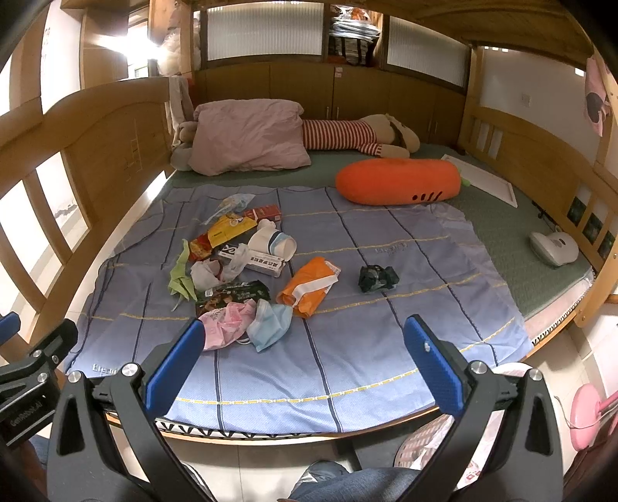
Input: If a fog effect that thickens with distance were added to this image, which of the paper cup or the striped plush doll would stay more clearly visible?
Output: the paper cup
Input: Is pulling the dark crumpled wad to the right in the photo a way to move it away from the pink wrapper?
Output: yes
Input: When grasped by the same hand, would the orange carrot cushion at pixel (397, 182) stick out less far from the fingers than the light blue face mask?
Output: no
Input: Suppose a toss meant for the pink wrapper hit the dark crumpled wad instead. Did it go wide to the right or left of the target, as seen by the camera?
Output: right
